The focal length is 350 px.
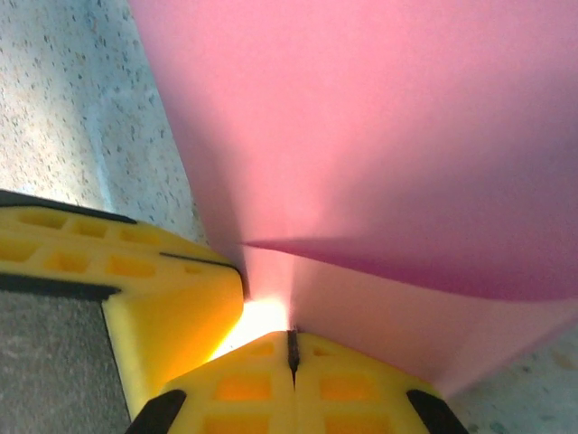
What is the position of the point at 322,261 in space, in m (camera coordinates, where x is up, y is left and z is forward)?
(-0.009, -0.007, 0.079)

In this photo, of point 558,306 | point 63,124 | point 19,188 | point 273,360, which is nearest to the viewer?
point 558,306

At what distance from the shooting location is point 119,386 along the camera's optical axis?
0.069m

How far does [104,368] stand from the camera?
0.067 metres

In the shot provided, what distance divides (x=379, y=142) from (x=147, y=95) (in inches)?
2.88

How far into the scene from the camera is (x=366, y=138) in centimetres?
6.3

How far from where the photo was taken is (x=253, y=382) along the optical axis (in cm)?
6.9

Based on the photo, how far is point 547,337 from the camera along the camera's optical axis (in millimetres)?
54

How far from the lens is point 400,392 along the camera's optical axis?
0.202ft

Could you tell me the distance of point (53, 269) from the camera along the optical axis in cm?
6.7

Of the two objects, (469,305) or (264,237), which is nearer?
(469,305)

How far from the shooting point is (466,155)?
0.174 ft

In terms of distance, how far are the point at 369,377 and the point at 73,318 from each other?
55mm

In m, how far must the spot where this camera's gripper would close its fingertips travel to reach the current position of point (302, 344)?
0.012

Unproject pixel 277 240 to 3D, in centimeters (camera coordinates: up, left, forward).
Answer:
(-0.5, 0.3, 8.6)

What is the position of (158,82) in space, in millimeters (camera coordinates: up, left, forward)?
(38, 36, 96)

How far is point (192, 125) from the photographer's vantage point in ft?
0.304

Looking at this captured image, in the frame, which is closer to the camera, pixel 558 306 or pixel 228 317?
pixel 558 306

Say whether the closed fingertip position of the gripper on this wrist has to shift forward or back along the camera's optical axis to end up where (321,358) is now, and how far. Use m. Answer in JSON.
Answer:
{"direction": "back", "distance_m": 0.018}

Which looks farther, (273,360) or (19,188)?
(19,188)

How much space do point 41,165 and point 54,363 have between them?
0.161m

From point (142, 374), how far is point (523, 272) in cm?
7.1

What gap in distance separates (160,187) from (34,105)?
100mm

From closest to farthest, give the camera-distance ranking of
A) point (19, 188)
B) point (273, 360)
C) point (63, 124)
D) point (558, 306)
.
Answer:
point (558, 306), point (273, 360), point (63, 124), point (19, 188)

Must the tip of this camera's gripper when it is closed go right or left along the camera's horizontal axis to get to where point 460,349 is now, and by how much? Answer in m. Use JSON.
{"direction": "right", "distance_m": 0.030}

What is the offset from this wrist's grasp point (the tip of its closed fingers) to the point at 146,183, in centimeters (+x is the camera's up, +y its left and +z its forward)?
(4.7, 5.0, 2.6)
